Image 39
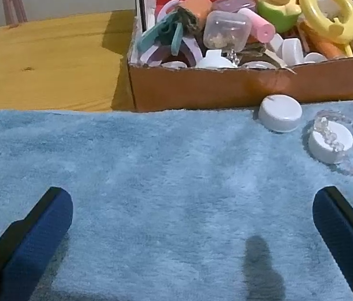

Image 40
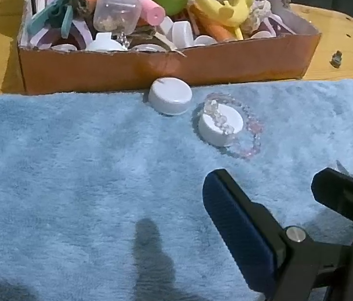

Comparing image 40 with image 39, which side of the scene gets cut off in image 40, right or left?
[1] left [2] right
1
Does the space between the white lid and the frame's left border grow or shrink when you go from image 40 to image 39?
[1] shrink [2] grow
2
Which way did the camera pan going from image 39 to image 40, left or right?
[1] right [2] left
1
